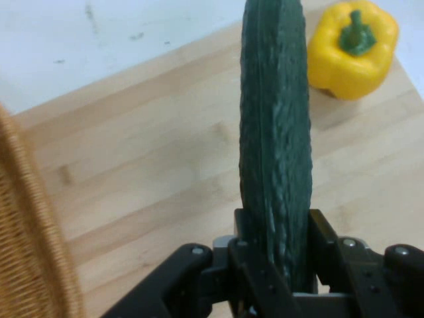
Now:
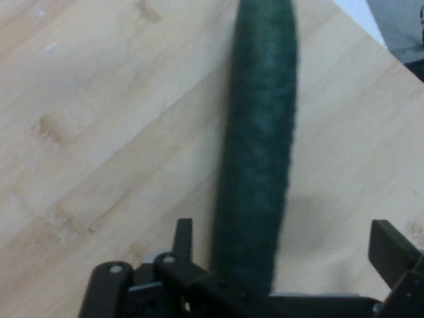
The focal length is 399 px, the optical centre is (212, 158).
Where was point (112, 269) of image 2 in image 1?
on the gripper
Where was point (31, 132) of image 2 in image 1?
[214, 125]
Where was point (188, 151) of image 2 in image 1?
hidden
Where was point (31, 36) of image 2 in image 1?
[227, 66]
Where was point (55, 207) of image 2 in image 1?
[217, 174]
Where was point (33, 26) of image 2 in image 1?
[230, 60]
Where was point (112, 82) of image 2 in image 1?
hidden
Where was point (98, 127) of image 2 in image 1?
hidden
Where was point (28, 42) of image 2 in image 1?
[224, 69]
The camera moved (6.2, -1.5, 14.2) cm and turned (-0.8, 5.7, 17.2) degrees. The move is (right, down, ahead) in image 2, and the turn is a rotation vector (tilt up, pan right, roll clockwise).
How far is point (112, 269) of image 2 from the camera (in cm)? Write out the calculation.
Match in image 1: it moves with the camera, so can't triangulate
Depth by eye: about 12.2 cm
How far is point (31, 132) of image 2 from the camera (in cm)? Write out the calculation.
Match in image 1: (214, 125)
Lens distortion: small
Corrected for the turn = (214, 125) rotated by (0.8, -5.7, -17.2) degrees = (164, 126)
Disparity in x = 164 - 31 = 133 px
Pixels from centre = 164 - 212 = -48 px
Depth = (focal length * move right - pixels from centre * move ahead) / disparity = (399 * 6.2 - (-48) * 14.2) / 133 = (2473.8 - (-681.6)) / 133 = 3155.4 / 133 = 23.7 cm
